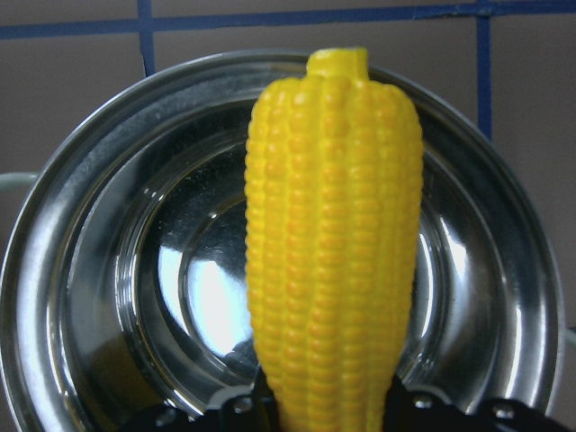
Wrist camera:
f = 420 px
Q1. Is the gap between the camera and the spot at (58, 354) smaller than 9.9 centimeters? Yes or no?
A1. no

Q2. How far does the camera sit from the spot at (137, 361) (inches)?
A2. 9.6

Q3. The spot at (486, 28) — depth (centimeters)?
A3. 29.4

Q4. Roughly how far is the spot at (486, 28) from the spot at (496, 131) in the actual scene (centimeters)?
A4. 7.3

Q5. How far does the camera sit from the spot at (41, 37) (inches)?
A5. 11.6

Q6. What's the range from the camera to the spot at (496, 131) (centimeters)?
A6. 30.1

